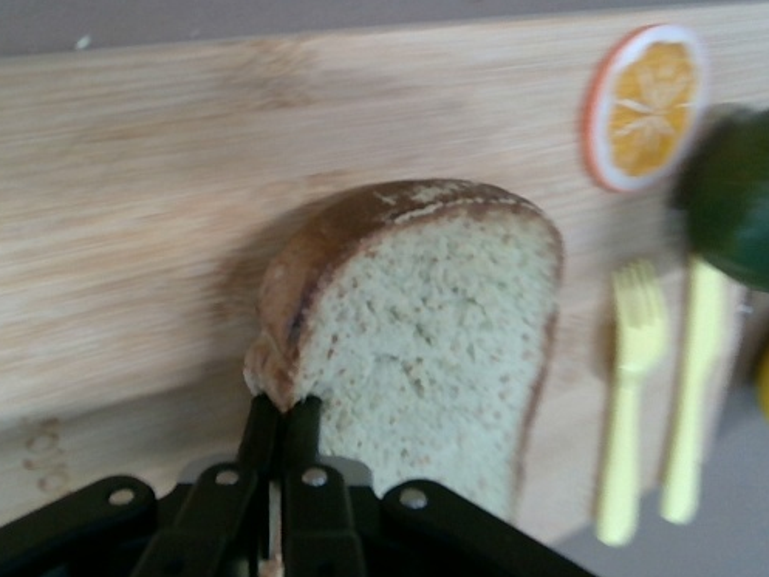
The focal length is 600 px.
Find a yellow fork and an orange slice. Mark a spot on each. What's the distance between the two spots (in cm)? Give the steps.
Yellow fork: at (639, 302), depth ≈ 23.5 cm
Orange slice: at (645, 104), depth ≈ 20.4 cm
Difference in the image plane ≈ 7.4 cm
Depth difference = 23.5 - 20.4 = 3.1 cm
Straight-line distance = √(difference in the image plane² + depth difference²) = √(7.4² + 3.1²) = 8.0 cm
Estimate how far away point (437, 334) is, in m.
0.173
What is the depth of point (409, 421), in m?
0.178
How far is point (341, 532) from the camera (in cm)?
9.5
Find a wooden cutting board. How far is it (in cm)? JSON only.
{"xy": [58, 225], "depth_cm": 13.8}
